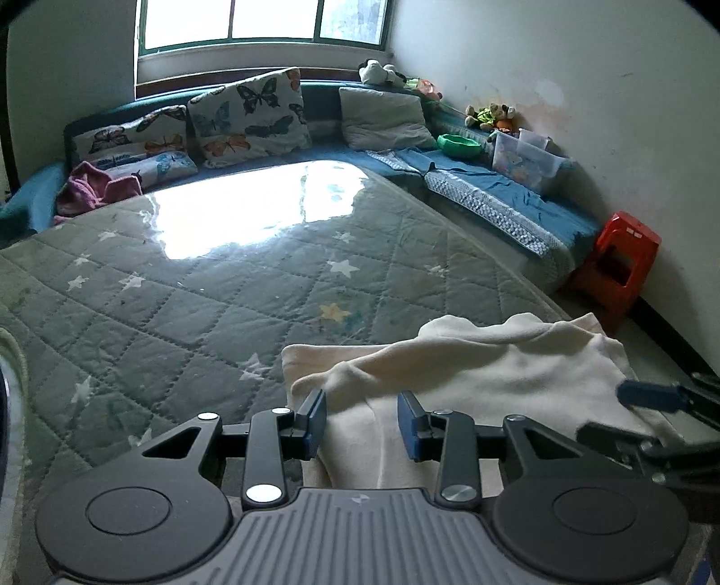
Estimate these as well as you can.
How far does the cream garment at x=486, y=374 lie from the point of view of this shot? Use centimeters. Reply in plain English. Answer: 19.9 centimetres from the camera.
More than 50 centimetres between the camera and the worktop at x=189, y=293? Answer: No
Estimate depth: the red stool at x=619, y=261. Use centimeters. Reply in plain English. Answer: Roughly 128.6 centimetres.
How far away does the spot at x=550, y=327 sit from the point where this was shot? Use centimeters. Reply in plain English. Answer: Maybe 23.6 centimetres.
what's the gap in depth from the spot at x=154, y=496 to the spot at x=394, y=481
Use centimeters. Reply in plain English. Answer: That's about 8.8 centimetres.
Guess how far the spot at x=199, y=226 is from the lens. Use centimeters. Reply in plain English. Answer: 33.2 centimetres from the camera.
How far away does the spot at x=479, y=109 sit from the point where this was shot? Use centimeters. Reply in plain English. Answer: About 192.1 centimetres.
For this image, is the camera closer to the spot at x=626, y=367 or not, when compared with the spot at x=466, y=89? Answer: Yes
